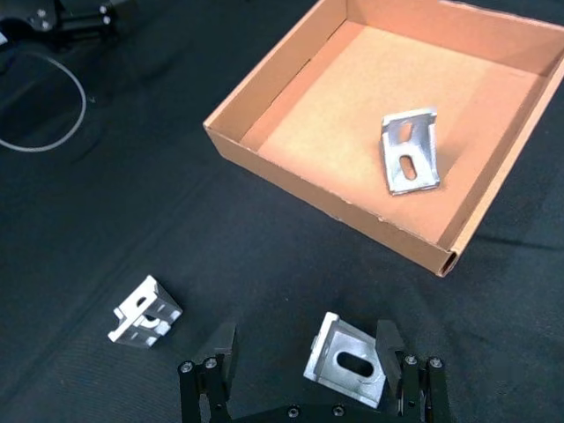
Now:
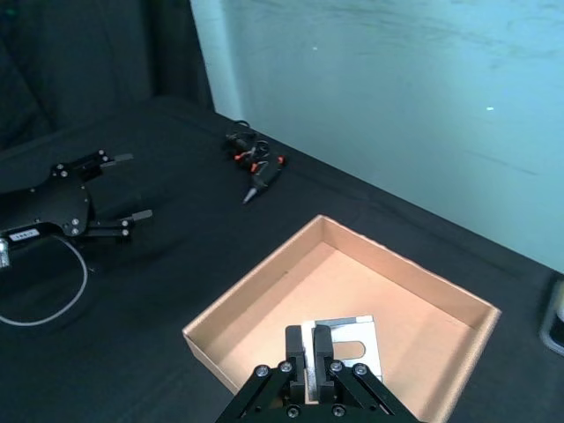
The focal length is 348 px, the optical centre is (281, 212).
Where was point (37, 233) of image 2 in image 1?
[4, 39]
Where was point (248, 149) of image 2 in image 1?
out of view
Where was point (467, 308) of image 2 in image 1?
[540, 50]
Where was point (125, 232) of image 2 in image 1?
[107, 19]
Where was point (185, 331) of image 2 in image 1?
[206, 124]
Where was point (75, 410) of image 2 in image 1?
[115, 223]
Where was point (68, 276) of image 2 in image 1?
[69, 111]
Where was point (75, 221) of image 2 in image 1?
[41, 12]
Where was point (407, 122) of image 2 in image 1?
out of view
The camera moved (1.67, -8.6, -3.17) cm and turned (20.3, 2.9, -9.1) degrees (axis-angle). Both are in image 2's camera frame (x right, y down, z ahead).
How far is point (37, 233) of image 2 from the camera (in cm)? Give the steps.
Match in image 1: (4, 39)
Lens distortion: small
With the camera's turn undone = (4, 39) rotated by (-20.3, -2.9, 9.1) degrees = (30, 133)
Disparity in y = 133 − 233 = -100 px
Pixels from centre = 133 − 212 = -79 px
Depth = (focal length × move down − pixels from centre × move ahead) ÷ disparity = (348 × (-8.6) − (-79) × (-3.17)) ÷ (-100) = (-2992.8 − 250.43) ÷ (-100) = -3243.23 ÷ (-100) = 32.4 cm
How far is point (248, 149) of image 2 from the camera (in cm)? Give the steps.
Match in image 1: out of view, so can't triangulate
Depth ≈ 53.7 cm
